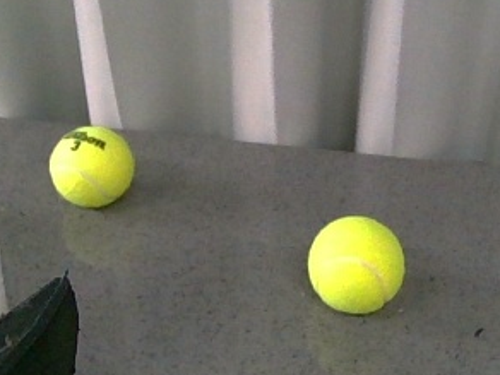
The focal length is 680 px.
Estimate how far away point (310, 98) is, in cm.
67.4
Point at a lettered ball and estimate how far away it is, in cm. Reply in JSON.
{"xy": [91, 166], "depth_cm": 55.3}
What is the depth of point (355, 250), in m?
0.46
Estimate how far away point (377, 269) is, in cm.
45.5
